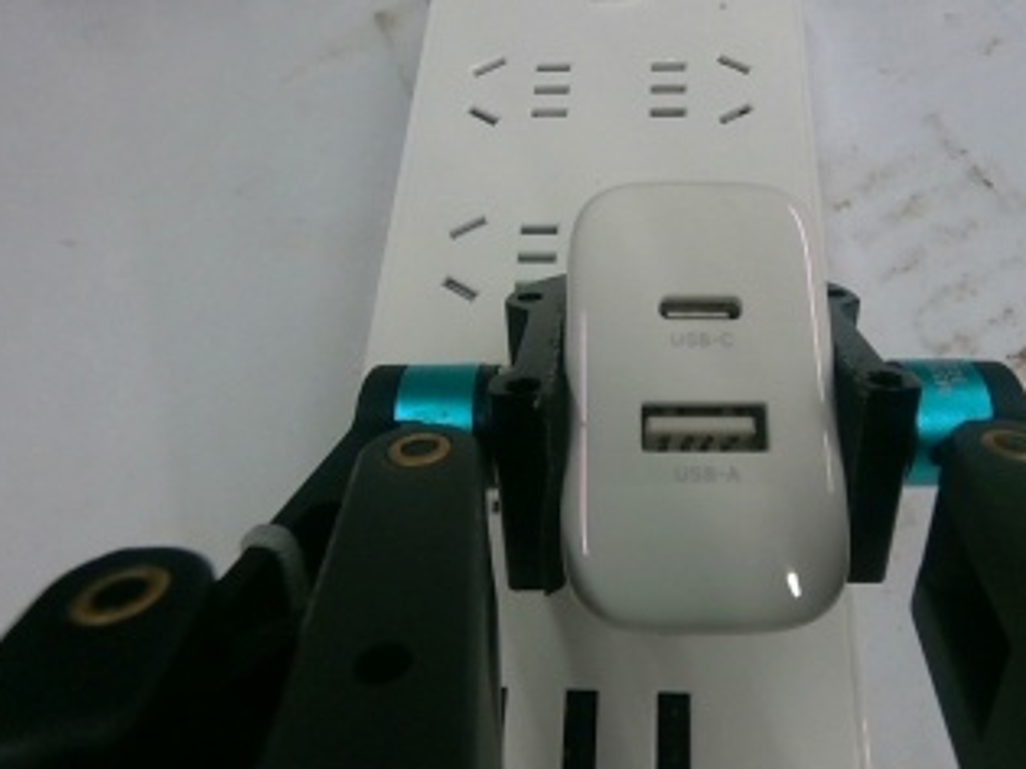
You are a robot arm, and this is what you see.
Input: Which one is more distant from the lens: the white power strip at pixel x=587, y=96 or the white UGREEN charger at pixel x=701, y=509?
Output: the white power strip
